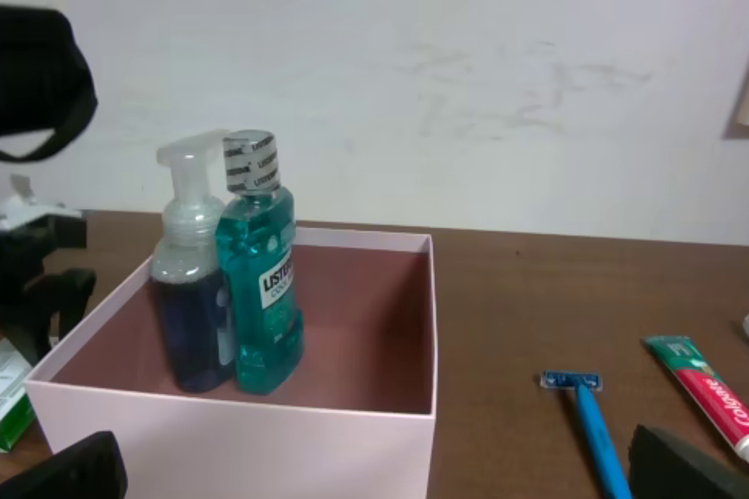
Input: Are the fingers to the left of the mouthwash bottle at pixel x=261, y=277?
a. No b. Yes
Output: a
Input: Based on the image, should the gripper go left or right to retreat from the pump bottle at pixel x=191, y=277?
a. left b. right
Output: b
Input: With a forward move of 100mm, do the fingertips end up beyond where they'd be level with the mouthwash bottle at pixel x=261, y=277?
a. Yes b. No
Output: b
